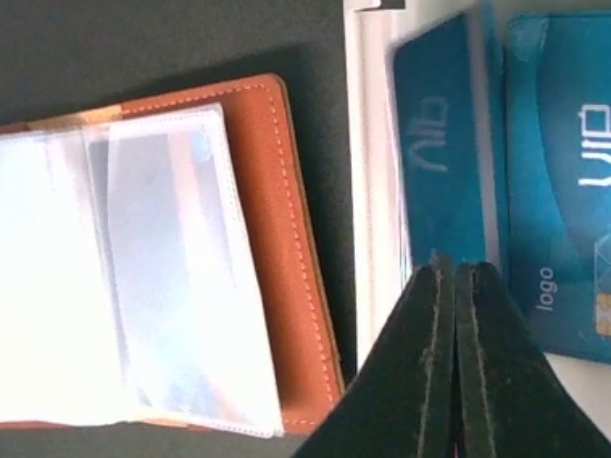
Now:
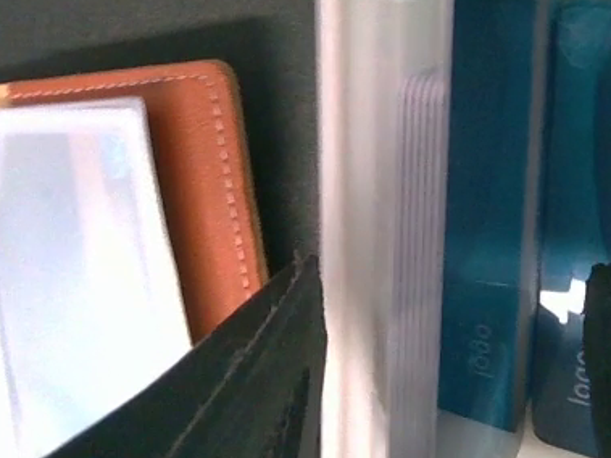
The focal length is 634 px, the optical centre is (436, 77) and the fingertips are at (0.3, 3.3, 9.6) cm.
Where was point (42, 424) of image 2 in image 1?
[148, 366]
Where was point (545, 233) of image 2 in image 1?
[505, 178]
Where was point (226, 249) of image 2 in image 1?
[282, 210]
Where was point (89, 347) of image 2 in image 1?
[182, 295]
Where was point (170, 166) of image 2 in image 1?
[240, 153]
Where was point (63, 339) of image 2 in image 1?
[162, 290]
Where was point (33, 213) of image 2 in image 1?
[139, 196]
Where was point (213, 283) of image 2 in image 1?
[273, 236]
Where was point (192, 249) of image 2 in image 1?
[257, 212]
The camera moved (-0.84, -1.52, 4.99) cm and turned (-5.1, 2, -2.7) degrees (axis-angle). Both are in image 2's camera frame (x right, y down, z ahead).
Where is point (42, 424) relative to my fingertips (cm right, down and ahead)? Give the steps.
Match in image 1: (148, 366)
Lens distortion: small
With the camera's turn undone = (148, 366) rotated by (5.1, -2, 2.7) degrees = (120, 291)
Shift in y = 291 - 424 = -133 px
Pixels from centre = 291 - 77 = 214 px
Depth = (focal length * move down - pixels from centre * move ahead) / shift = (634 * (-1.52) - 214 * 4.99) / (-133) = (-963.68 - 1067.86) / (-133) = -2031.54 / (-133) = 15.3 cm
Right of the camera: about -9.7 cm
Down from the camera: about 8.5 cm
Offset = (right, down, depth) - fingertips = (-9.7, 8.5, 15.3) - (0.3, 3.3, 9.6) = (-10.0, 5.2, 5.7) cm
Between the fingers? no
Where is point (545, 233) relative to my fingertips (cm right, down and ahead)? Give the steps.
Match in image 1: (505, 178)
Lens distortion: small
With the camera's turn undone = (505, 178) rotated by (5.1, -2, 2.7) degrees = (479, 123)
Shift in y = 123 - 233 = -110 px
Pixels from centre = 123 - 77 = 46 px
Depth = (focal length * move down - pixels from centre * move ahead) / shift = (634 * (-1.52) - 46 * 4.99) / (-110) = (-963.68 - 229.54) / (-110) = -1193.22 / (-110) = 10.8 cm
Right of the camera = (x - centre x) * depth / focal length = (545 - 436) * 10.8 / 634 = 1.9 cm
Down from the camera = (y - centre y) * depth / focal length = (233 - 77) * 10.8 / 634 = 2.7 cm
Offset = (right, down, depth) - fingertips = (1.9, 2.7, 10.8) - (0.3, 3.3, 9.6) = (1.6, -0.6, 1.2) cm
Between the fingers? maybe
